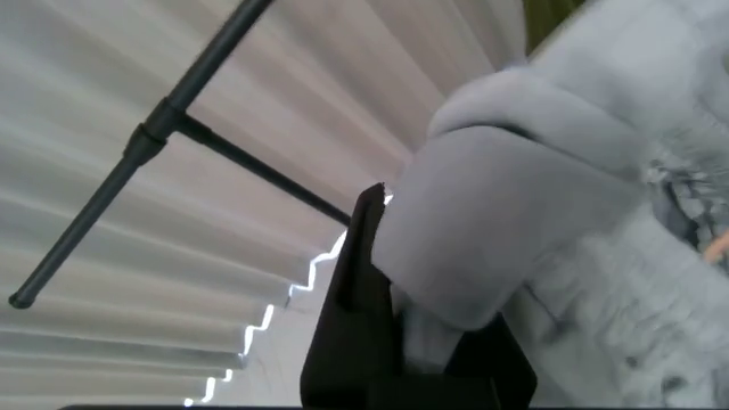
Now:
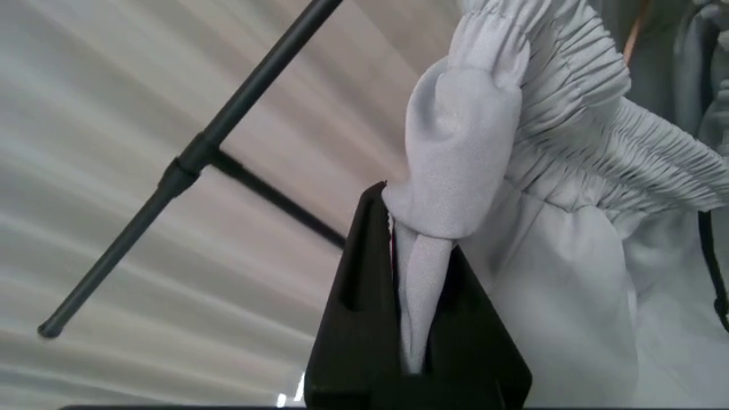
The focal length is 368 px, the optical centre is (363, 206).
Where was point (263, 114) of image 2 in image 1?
hidden
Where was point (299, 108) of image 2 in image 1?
[253, 51]
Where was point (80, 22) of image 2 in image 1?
out of view
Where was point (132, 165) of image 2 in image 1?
[72, 116]
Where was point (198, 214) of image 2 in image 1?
[152, 166]
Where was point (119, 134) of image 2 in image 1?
[51, 81]
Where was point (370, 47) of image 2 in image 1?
out of view
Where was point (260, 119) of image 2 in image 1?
hidden
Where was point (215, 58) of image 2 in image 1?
out of view
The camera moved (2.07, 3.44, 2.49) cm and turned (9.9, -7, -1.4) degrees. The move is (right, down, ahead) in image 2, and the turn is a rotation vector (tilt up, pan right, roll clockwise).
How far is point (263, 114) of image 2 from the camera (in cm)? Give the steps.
Match in image 1: hidden, so can't triangulate
Depth by eye ≈ 104.0 cm
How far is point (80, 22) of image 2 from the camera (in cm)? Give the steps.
Match in image 1: out of view, so can't triangulate
Depth by eye ≈ 81.2 cm
